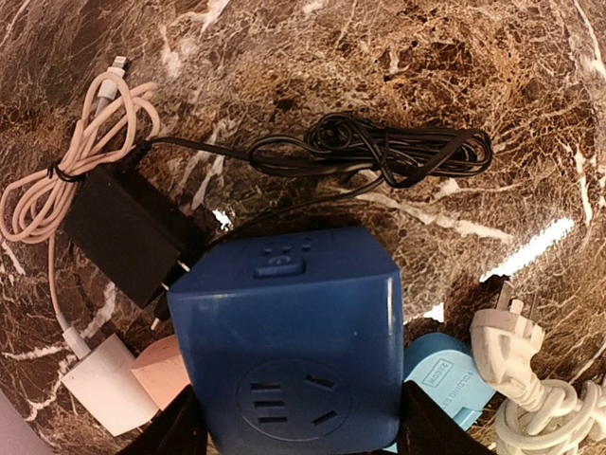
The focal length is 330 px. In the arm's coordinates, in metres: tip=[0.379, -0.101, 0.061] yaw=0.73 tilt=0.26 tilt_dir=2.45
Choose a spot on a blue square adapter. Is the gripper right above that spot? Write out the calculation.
Blue square adapter: at (289, 329)
Where the gripper would land: (303, 401)
Offset right in the image ≈ -0.002 m
Offset up in the image ≈ 0.034 m
Image right, in the arm's axes = (cos(yaw), sin(yaw)) = (cos(0.73), sin(0.73)) = (0.745, 0.667)
Image up, in the arm's axes = (-sin(yaw), cos(yaw)) = (-0.667, 0.745)
Move = offset right × image right + offset up × image up = -0.002 × (0.745, 0.667) + 0.034 × (-0.667, 0.745) = (-0.024, 0.024) m
Goal = tip + move = (0.379, -0.101) + (-0.024, 0.024) = (0.355, -0.077) m
Length of the move = √((-0.024)² + 0.024²) = 0.034 m
Lined up (within 0.02 m)? 0.034 ≥ 0.02, so no
